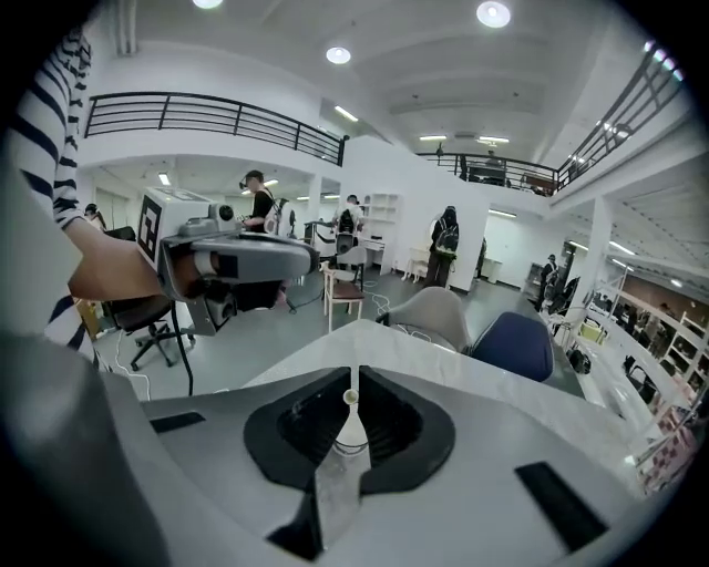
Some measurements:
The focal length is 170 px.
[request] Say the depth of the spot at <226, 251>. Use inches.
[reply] 4.3 inches
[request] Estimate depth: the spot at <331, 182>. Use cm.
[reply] 422.7 centimeters
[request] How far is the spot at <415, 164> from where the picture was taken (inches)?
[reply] 120.8 inches
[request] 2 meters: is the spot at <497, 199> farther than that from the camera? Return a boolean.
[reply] True
